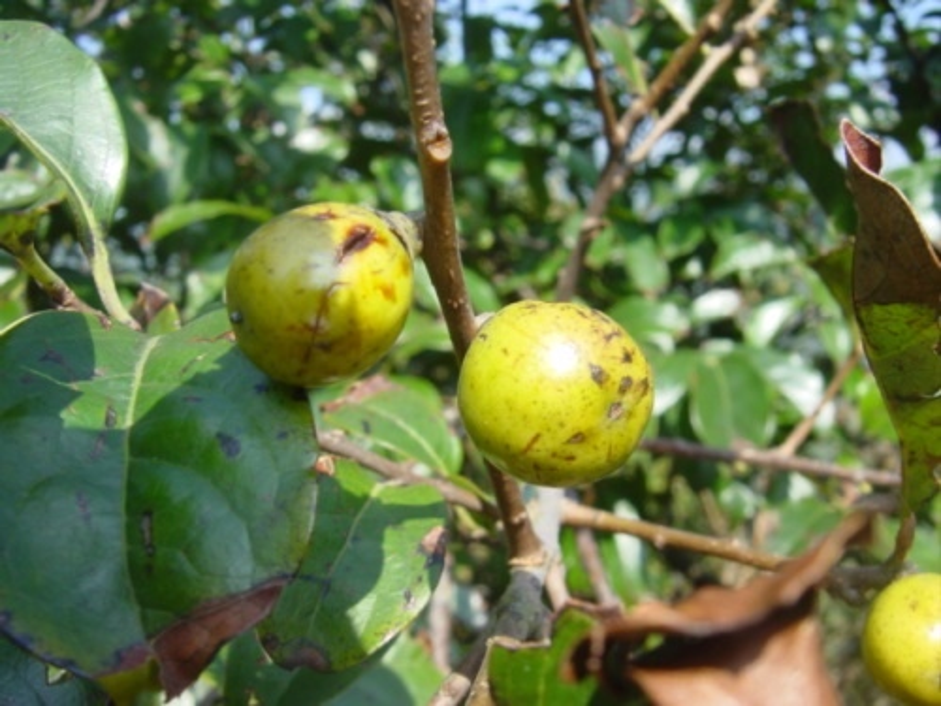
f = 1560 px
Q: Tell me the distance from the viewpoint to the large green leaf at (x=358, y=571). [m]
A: Roughly 0.20m from the viewpoint.
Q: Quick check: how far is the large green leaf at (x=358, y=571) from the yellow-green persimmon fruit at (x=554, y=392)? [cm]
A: 5cm or so.
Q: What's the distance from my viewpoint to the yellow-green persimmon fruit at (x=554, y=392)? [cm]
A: About 17cm.
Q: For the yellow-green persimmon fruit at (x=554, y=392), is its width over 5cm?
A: No
